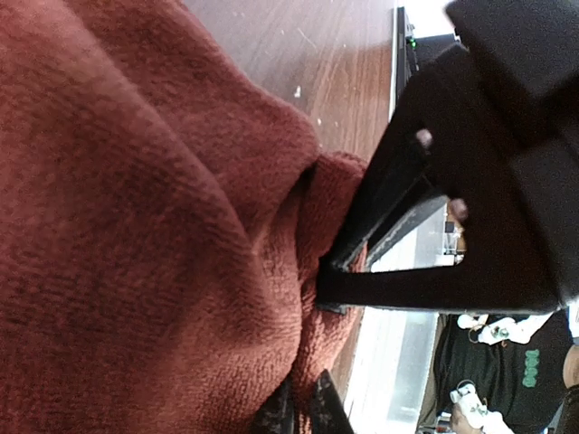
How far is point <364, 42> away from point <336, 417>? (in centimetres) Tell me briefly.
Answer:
23.3 centimetres or so.
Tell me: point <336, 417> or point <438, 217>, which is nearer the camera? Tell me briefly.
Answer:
Point <336, 417>, I think.
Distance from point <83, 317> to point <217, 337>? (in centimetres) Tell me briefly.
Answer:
Looks like 3.1 centimetres.
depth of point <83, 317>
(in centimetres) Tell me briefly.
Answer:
The depth is 4.2 centimetres.
